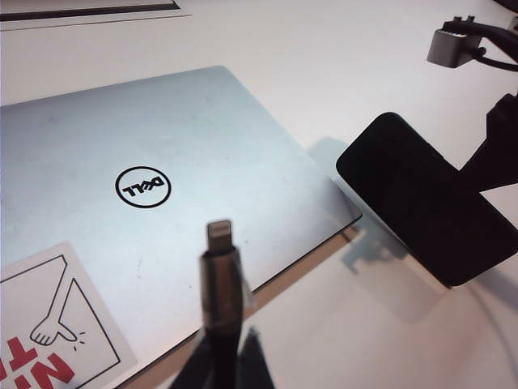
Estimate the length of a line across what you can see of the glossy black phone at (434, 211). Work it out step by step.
Actual size ≈ 15.9 cm
Opposite edges: (358, 136), (490, 267)
Size in the image = √((490 - 358)² + (267 - 136)²) = 186 px
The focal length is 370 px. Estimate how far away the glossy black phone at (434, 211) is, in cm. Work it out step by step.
Distance from the camera = focal length × actual size / size in the image = 370 × 15.9 / 186 = 31.6 cm
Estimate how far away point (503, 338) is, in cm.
33.2
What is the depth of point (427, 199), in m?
0.326
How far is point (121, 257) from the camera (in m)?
0.243
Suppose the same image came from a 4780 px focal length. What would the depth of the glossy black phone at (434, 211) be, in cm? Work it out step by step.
Distance from the camera = focal length × actual size / size in the image = 4780 × 15.9 / 186 = 408.6 cm
